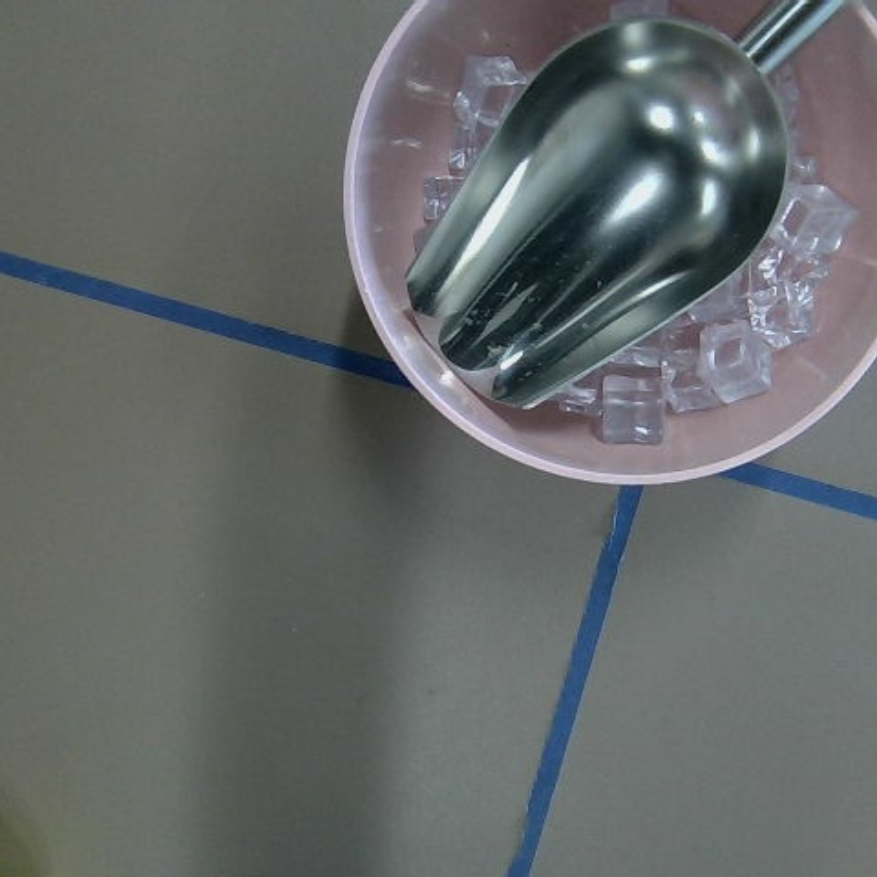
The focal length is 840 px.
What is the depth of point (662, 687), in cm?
39.1
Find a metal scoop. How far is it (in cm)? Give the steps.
Location: (625, 187)
Edge pixels: (523, 96), (748, 257)
Span in the image = √((748 - 523)² + (257 - 96)²) = 277 px
Actual span ≈ 9.7 cm
Depth = focal length · actual span / span in the image = 840 · 9.7 / 277 = 29.4 cm
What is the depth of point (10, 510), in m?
0.400
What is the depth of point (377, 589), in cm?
39.5
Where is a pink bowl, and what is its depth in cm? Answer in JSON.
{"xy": [861, 128], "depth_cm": 31.4}
